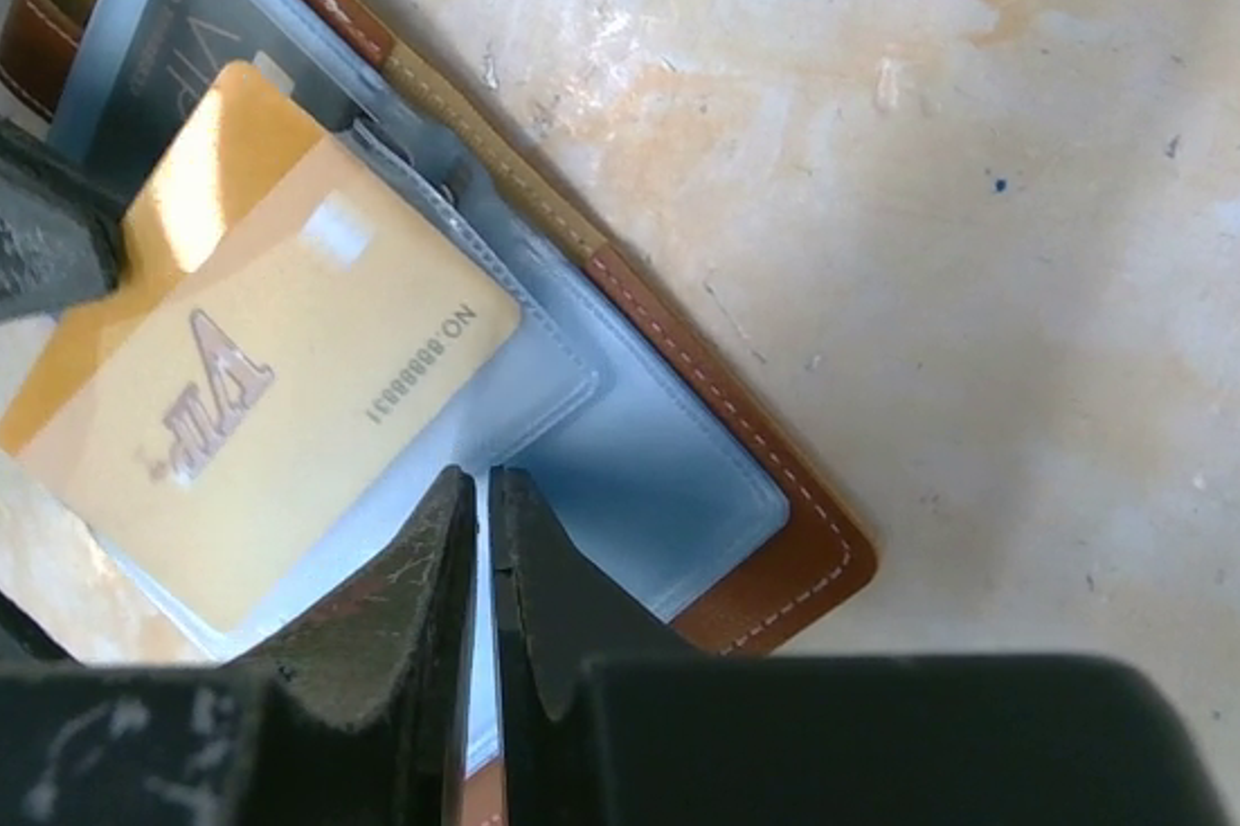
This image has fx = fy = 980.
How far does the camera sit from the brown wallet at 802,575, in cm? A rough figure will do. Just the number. 13
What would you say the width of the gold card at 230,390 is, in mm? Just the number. 50
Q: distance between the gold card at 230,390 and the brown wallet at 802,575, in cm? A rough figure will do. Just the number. 9
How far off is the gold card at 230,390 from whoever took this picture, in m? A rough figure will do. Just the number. 0.15
